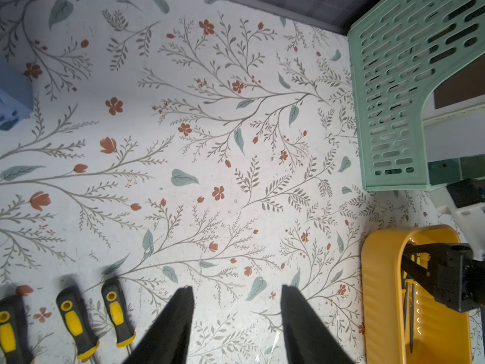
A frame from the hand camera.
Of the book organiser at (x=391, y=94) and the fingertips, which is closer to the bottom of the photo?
The fingertips
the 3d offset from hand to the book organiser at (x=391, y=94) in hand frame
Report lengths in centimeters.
Right by 22.2 centimeters, up by 6.1 centimeters, forward by 24.7 centimeters
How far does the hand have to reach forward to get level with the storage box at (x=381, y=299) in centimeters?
12.3 centimeters
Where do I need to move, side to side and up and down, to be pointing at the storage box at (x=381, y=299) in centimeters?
Right by 20.8 centimeters, down by 17.9 centimeters
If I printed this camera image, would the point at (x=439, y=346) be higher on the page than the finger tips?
No
